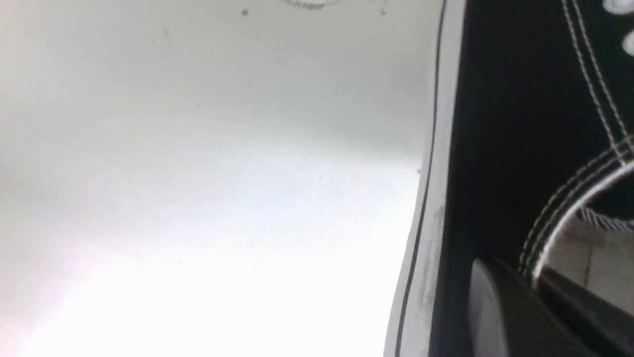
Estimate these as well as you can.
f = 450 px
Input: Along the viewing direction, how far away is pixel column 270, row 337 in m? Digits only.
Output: 0.349
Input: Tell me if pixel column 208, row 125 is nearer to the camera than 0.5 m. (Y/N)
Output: Y
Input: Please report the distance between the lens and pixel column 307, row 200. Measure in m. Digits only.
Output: 0.344
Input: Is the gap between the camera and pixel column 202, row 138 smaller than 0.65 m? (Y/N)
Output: Y
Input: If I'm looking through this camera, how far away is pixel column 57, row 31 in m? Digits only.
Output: 0.342
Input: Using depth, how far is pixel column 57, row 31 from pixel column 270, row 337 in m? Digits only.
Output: 0.285
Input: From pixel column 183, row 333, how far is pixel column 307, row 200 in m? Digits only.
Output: 0.143
